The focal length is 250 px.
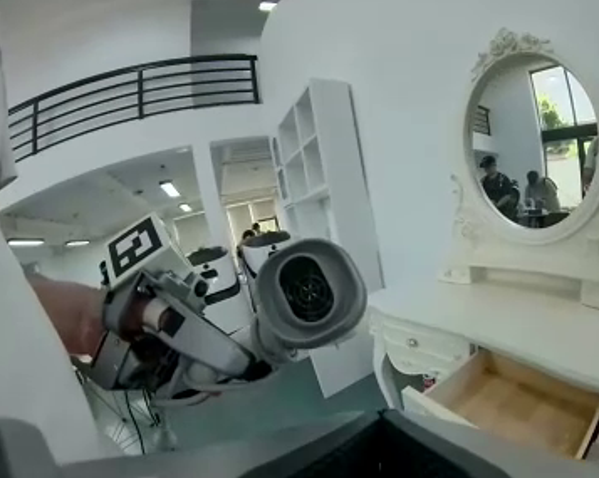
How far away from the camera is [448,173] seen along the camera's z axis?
0.949 metres

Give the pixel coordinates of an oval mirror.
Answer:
(537,145)

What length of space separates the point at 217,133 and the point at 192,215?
2.486 metres

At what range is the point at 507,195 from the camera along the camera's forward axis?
710 mm

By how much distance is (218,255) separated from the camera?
8.563 feet

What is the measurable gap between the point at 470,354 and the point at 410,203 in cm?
88.6

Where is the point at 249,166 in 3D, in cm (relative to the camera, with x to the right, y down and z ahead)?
(-98.0, -137.7, 508.2)

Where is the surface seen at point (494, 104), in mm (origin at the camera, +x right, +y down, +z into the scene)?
(637, -521, 699)

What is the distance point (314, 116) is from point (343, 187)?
1.467 feet

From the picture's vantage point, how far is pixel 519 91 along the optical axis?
598mm

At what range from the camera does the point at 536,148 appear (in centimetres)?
58.7

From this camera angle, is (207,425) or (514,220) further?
(207,425)

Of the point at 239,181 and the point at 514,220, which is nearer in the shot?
the point at 514,220

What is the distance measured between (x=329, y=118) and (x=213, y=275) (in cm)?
178.0

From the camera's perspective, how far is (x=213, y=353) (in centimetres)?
18.9

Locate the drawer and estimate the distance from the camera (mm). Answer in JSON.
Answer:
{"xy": [520, 403], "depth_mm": 330}

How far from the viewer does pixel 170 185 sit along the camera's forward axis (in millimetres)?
4540

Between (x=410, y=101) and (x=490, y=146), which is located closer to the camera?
(x=490, y=146)

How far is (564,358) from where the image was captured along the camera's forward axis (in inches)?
10.49
